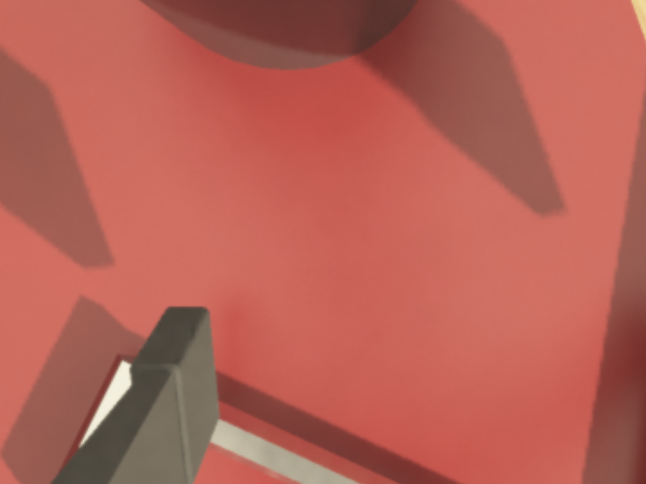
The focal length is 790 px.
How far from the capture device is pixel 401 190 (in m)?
0.138

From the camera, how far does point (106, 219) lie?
14.0 centimetres

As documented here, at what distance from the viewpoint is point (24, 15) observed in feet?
0.463

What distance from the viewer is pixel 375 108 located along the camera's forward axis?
13.8 cm

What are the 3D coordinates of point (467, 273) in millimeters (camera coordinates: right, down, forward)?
(25, 6, 137)

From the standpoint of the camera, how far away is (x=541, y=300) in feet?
0.446

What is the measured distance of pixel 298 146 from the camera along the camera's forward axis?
0.454ft

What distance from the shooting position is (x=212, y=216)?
13.9 centimetres

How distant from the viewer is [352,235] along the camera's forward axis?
0.138m

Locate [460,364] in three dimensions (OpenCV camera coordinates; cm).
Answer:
(2.4, 2.1, 13.6)

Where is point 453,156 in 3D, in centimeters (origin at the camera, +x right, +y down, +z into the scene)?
(2.3, -1.5, 13.7)

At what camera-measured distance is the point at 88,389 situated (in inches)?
5.46

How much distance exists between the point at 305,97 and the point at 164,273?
0.127ft
